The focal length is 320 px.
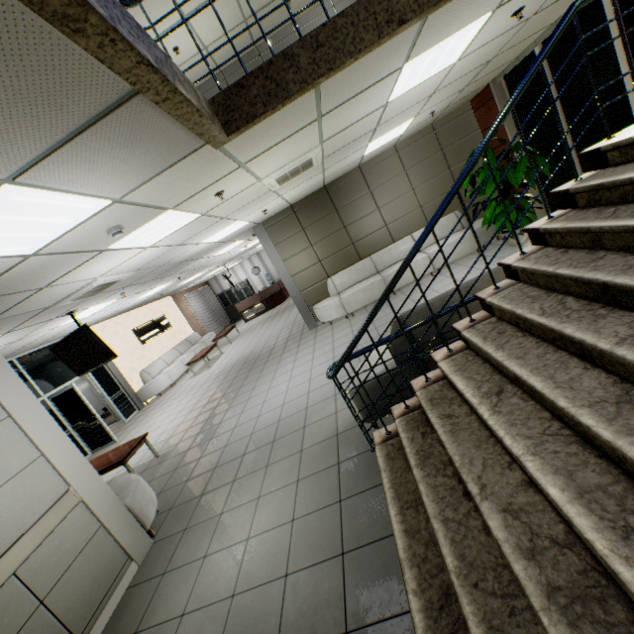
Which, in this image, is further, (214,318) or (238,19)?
(214,318)

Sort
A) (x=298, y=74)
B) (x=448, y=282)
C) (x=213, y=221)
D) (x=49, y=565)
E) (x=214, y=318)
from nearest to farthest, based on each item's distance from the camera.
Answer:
(x=298, y=74) < (x=49, y=565) < (x=213, y=221) < (x=448, y=282) < (x=214, y=318)

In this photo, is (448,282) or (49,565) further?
(448,282)

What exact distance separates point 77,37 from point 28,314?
529 cm

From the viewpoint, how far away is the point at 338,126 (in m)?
4.10

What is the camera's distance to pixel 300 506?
310cm

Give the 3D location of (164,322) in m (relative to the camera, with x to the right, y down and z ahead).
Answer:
(-6.99, 0.25, 14.56)

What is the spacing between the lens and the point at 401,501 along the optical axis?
93.6 inches

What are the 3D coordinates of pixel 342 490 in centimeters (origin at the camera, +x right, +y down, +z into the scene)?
(24, 165, 302)

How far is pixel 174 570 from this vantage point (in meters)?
3.18

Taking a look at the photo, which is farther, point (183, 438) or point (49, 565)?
point (183, 438)

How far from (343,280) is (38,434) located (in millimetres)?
6881

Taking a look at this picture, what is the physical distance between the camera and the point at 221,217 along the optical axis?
5.60m

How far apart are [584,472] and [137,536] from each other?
4.34 metres

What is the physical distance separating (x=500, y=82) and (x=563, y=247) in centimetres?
646

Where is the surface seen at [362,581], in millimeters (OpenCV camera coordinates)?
(309, 1819, 2176)

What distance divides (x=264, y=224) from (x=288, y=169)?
411 centimetres

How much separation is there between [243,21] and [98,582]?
31.1 ft

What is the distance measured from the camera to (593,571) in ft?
4.09

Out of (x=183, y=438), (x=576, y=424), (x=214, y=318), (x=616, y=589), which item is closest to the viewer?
(x=616, y=589)

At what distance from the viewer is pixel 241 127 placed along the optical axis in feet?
8.30

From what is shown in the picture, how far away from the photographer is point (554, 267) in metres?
2.16

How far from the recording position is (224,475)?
4352mm
